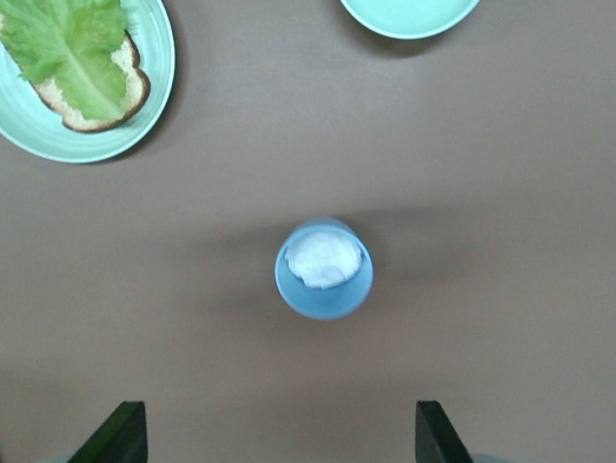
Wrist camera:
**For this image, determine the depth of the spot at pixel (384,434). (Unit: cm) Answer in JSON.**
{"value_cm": 51.7}

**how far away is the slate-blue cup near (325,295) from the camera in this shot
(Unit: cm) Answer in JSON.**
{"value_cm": 43.2}

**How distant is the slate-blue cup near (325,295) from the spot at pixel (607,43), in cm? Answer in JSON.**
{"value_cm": 35.4}

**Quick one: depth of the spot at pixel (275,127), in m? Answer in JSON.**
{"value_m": 0.446}

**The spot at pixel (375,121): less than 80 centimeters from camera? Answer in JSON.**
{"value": true}

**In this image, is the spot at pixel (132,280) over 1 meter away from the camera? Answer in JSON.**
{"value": false}

